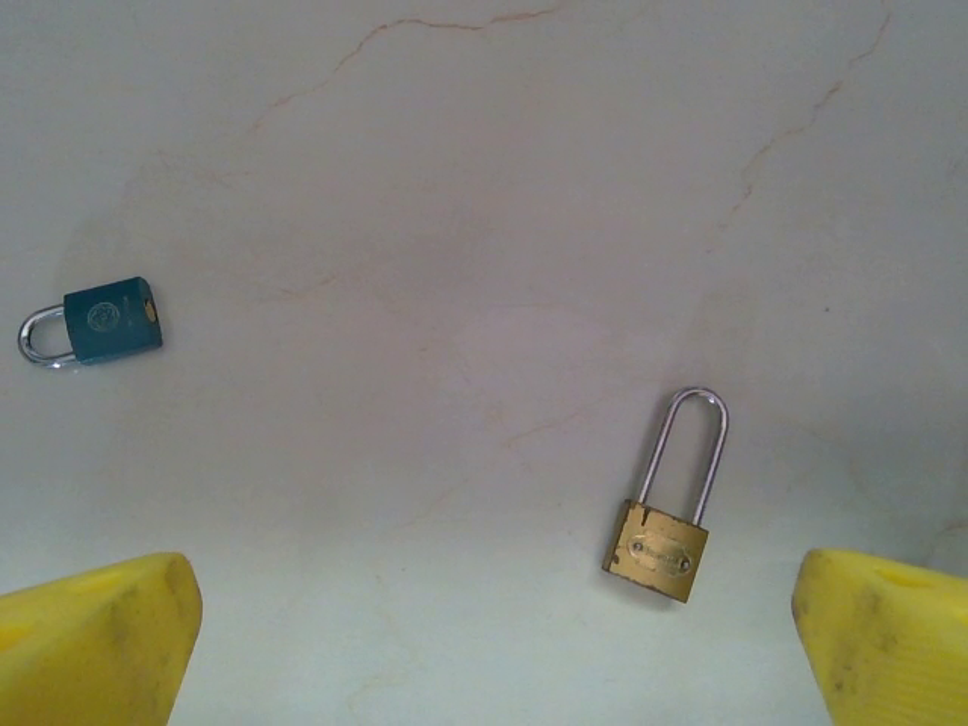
Input: If the teal padlock near (111,321) were shoved sideways into the brass padlock near (660,539), which side of the teal padlock near (111,321) would take the hit, left or right, as the camera sees it?
Output: right
Input: If something struck the brass padlock near (660,539) on its right as seen in the photo, would the brass padlock near (660,539) move toward the edge or the middle of the frame?
Output: the middle
Input: If you scatter-plot the objects' pixel coordinates on matplotlib's default y-up axes without inverting them, which of the teal padlock near (111,321) or the brass padlock near (660,539) is plotted lower?
Output: the teal padlock
